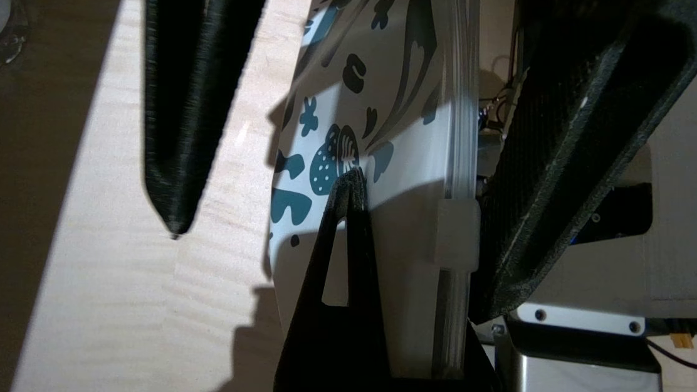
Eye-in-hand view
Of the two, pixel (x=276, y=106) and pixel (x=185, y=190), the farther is pixel (x=276, y=106).
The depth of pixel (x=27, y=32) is 26.7 centimeters.
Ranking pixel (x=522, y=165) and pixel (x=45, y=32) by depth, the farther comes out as pixel (x=45, y=32).
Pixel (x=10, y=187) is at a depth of 24.9 centimeters.
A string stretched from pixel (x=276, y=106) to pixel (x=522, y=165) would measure 23.0 centimeters.
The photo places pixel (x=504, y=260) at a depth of 7.2 centimeters.
